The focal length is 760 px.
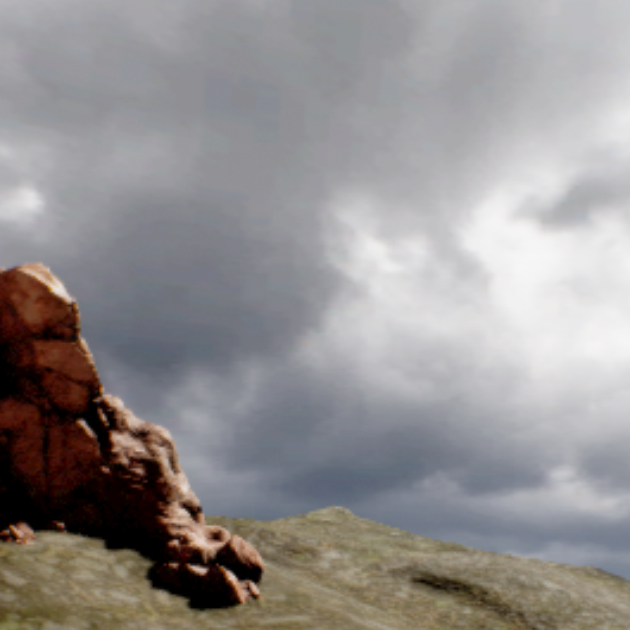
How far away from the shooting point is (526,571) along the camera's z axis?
4438cm

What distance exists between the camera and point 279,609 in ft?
69.6

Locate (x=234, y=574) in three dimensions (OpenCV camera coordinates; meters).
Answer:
(-2.48, 8.05, 22.52)

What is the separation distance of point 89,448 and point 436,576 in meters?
26.7

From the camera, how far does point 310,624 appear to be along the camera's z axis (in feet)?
67.2

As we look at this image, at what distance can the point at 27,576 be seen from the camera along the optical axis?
19493 mm

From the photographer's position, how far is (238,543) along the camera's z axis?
2314 centimetres

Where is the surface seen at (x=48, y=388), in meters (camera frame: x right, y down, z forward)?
(-7.91, 2.54, 23.97)

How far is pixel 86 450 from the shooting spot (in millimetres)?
24632

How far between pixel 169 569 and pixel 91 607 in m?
3.53

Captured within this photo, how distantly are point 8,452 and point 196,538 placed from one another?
234 inches

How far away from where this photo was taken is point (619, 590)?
53519 millimetres

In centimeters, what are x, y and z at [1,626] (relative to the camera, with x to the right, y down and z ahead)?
(-691, 699, 1653)

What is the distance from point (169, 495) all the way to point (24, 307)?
7269 millimetres

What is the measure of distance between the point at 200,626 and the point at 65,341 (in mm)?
10119

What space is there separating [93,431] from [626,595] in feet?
144

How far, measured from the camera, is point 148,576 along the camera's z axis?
21895 mm

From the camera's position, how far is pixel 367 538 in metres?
65.1
